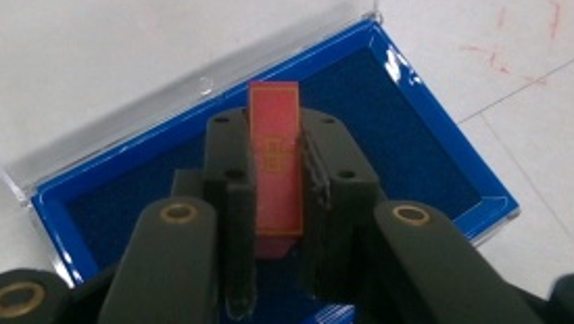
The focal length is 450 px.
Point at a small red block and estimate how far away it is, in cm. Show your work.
Pixel: (276, 164)
Edge pixels: (273, 81), (278, 257)
Size in pixels = sqrt((278 - 273)^2 + (257 - 81)^2) = 176 px
True size: about 4.2 cm
Depth = focal length * true size / size in pixels = 450 * 4.2 / 176 = 10.7 cm
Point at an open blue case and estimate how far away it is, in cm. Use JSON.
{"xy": [422, 164], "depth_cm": 15.0}
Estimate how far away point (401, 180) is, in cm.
14.8
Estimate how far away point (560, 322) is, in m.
0.063
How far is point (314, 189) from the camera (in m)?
0.091
